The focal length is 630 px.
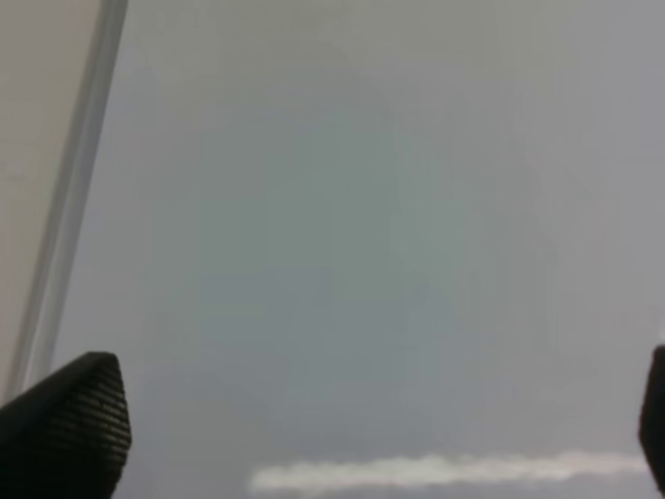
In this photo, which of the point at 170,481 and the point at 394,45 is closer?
the point at 170,481

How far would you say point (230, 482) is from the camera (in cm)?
35.5

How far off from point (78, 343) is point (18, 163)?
5.53 inches

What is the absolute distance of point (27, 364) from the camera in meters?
0.385

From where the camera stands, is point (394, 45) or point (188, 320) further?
point (394, 45)

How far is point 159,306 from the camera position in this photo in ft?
1.300

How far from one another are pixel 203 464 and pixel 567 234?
0.862 ft

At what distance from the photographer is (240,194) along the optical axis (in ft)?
1.394

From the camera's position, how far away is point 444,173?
0.426m

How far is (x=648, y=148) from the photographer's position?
427 millimetres

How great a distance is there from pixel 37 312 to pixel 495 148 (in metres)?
0.315

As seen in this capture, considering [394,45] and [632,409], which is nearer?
[632,409]

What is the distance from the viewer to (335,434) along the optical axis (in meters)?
0.364

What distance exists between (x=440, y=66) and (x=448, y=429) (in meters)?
0.255

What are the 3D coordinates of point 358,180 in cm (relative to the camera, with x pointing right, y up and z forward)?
(1.9, 4.4, 42.6)

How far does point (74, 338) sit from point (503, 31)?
36.5 centimetres

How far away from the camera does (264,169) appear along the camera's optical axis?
43.2 cm

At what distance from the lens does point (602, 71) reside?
1.485 ft

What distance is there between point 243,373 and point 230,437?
0.037m

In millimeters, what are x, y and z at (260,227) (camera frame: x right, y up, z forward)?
(-47, 12, 415)

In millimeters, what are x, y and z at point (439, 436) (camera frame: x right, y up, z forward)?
(61, -108, 362)
